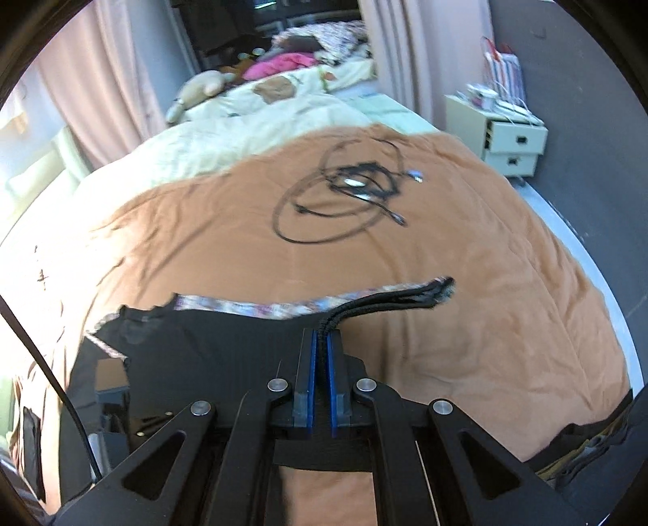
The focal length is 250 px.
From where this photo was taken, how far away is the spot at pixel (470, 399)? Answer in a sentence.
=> The camera is separated from the spot at pixel (470, 399) by 21.8cm.
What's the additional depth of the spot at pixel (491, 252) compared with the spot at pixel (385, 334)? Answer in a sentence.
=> The depth offset of the spot at pixel (491, 252) relative to the spot at pixel (385, 334) is 6.2cm.
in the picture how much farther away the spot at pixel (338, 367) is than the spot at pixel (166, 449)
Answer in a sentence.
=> Subtracting the depth of the spot at pixel (166, 449) from that of the spot at pixel (338, 367) gives 4.0cm.
